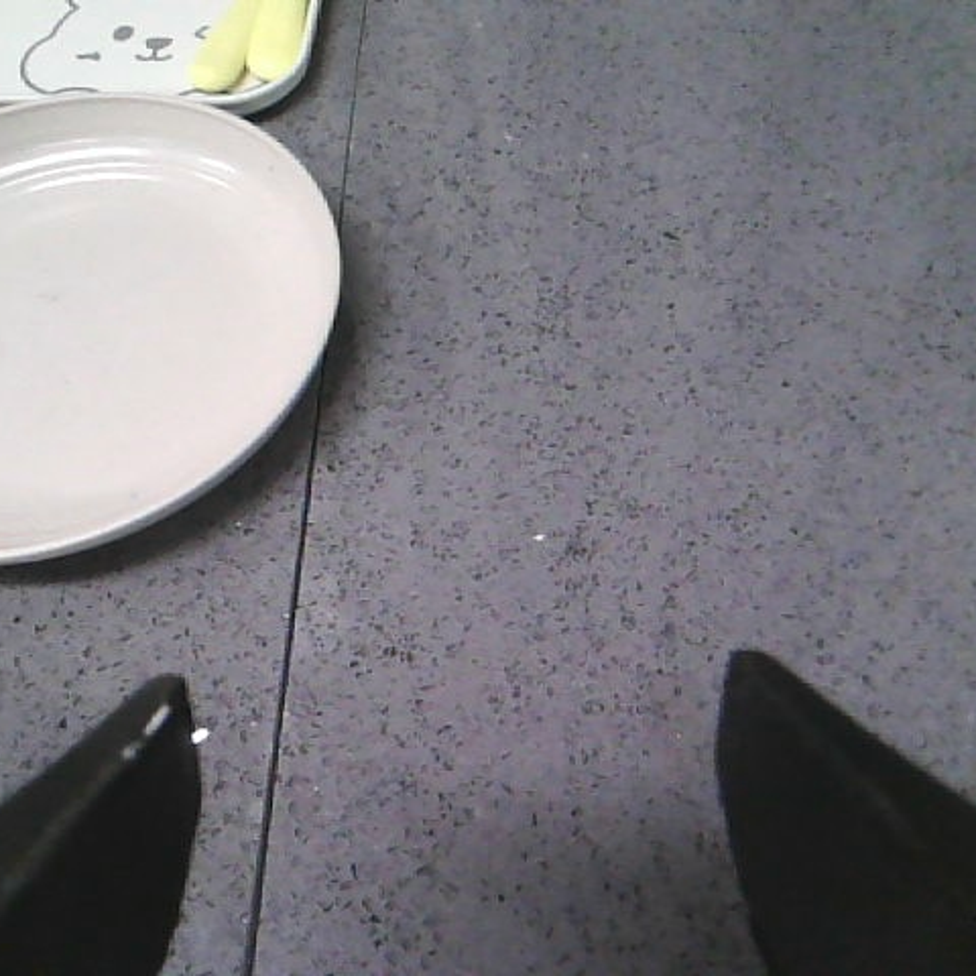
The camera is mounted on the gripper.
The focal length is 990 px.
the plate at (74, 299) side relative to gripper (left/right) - left
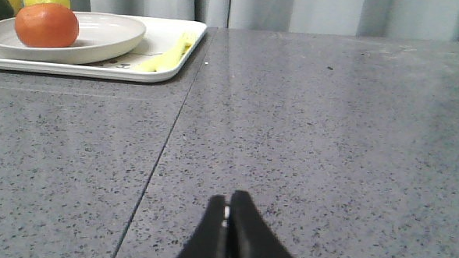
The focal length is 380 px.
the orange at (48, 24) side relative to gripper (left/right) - left
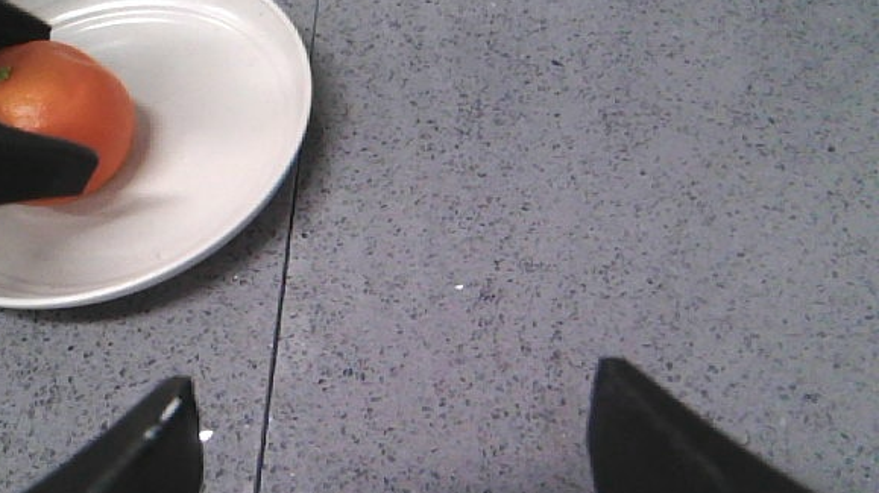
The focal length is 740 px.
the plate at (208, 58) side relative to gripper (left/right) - left
